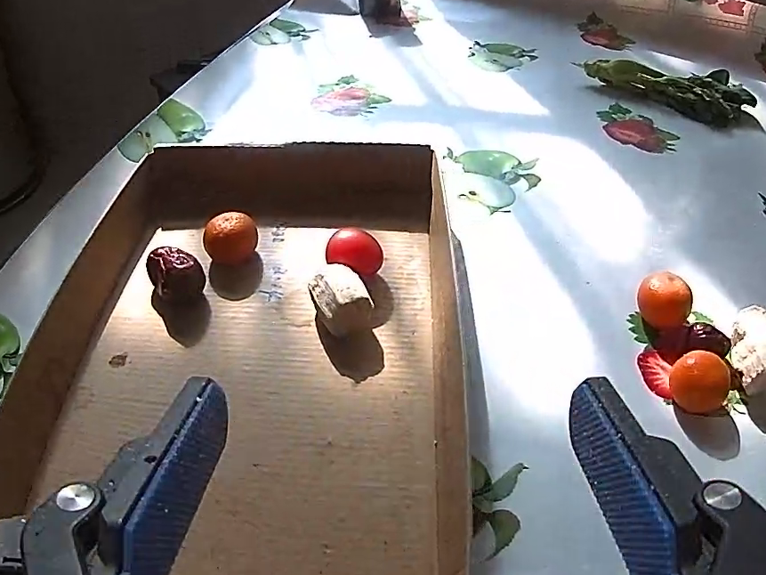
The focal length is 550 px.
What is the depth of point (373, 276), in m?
0.313
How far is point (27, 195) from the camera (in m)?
1.677
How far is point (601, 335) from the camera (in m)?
0.281
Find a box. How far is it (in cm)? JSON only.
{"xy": [330, 535], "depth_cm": 19.8}
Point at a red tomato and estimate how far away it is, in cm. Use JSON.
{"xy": [350, 246], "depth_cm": 29.7}
